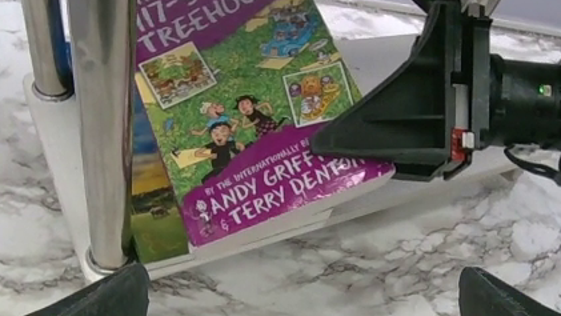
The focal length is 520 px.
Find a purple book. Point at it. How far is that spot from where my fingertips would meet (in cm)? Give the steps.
Where the fingertips would meet: pixel (303, 279), depth: about 14.9 cm
Purple book: pixel (240, 70), depth: about 33.8 cm
Ahead = object depth - fingertip depth = 33.8 - 14.9 = 18.9 cm
Right of the fingertips: about -4.9 cm
Down from the fingertips: about -11.1 cm
Total distance = sqrt(ahead^2 + right^2 + down^2) = sqrt(18.9^2 + (-4.9)^2 + (-11.1)^2) = 22.5 cm
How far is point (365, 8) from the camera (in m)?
0.73
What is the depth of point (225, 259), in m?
0.45
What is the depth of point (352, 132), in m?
0.32
